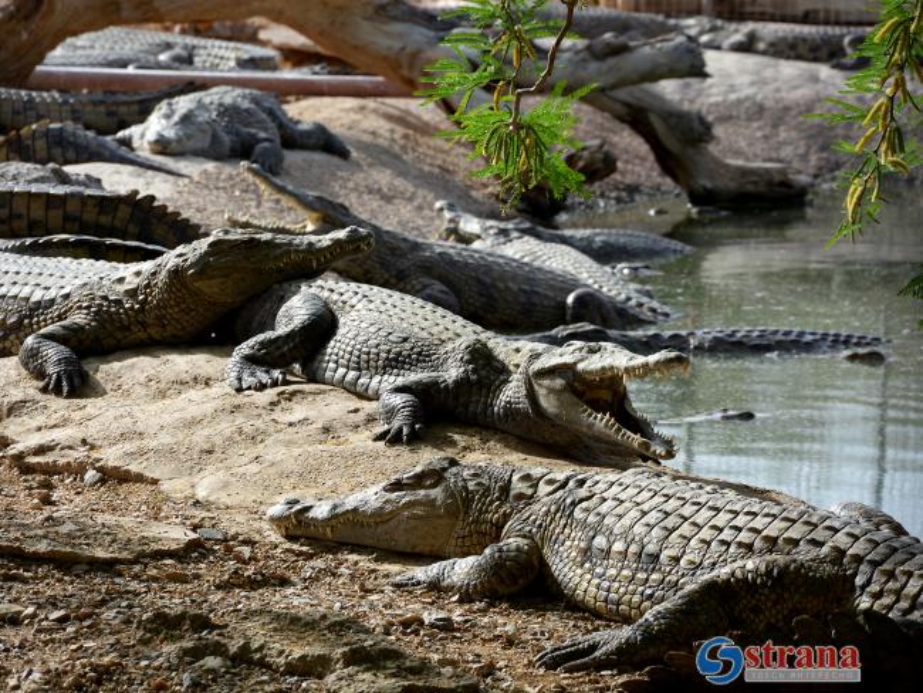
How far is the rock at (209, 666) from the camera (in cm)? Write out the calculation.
Opposite edges: (194, 664), (227, 668)
Physical size ≈ 7.7 cm
Size in the image = √((227 - 194)² + (668 - 664)²) = 33 px
Focal length ≈ 2790 px
Depth = focal length × physical size / size in the image = 2790 × 7.7 / 33 = 651.0 cm
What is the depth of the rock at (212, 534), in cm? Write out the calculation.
Opposite edges: (195, 532), (227, 534)
Physical size ≈ 10.5 cm
Size in the image = √((227 - 195)² + (534 - 532)²) = 32 px
Depth = focal length × physical size / size in the image = 2790 × 10.5 / 32 = 915.5 cm
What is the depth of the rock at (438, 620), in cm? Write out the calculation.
Opposite edges: (422, 618), (454, 623)
Physical size ≈ 9.2 cm
Size in the image = √((454 - 422)² + (623 - 618)²) = 32 px
Depth = focal length × physical size / size in the image = 2790 × 9.2 / 32 = 802.1 cm
